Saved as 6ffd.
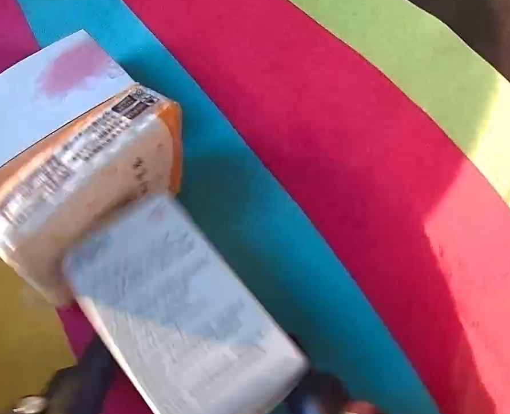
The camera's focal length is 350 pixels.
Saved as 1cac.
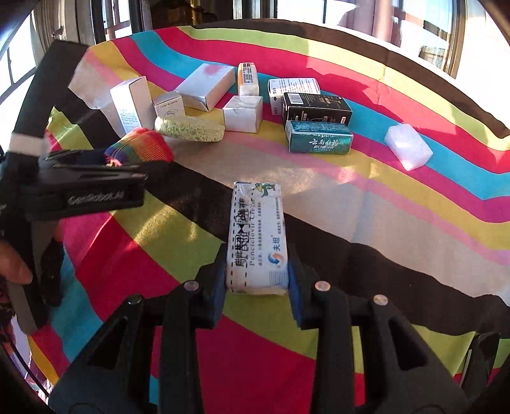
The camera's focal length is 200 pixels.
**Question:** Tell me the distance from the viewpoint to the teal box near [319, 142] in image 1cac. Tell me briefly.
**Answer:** Looks like 18.9 cm.

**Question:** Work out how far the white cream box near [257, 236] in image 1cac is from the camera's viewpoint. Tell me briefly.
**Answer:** Estimated at 11.2 cm.

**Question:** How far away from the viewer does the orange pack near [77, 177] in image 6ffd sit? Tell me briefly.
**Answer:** Estimated at 7.9 cm.

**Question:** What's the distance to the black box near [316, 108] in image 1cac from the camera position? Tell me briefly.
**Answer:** 20.0 cm or so.

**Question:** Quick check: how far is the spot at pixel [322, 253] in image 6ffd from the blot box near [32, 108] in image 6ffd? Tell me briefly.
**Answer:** approx 11.8 cm

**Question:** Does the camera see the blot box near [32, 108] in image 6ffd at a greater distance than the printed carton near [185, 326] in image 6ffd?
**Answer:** Yep.

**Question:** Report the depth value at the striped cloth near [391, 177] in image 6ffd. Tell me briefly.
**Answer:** Depth: 12.0 cm.

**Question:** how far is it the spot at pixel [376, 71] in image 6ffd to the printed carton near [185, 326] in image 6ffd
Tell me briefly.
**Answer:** Roughly 11.7 cm.

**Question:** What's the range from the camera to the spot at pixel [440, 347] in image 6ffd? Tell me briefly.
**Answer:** The camera is 10.2 cm from the spot at pixel [440, 347] in image 6ffd.

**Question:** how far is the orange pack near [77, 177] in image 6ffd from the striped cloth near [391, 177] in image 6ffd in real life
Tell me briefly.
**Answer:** I'd say 10.1 cm.

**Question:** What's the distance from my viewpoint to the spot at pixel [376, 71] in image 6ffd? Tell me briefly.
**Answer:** The camera is 12.8 cm from the spot at pixel [376, 71] in image 6ffd.

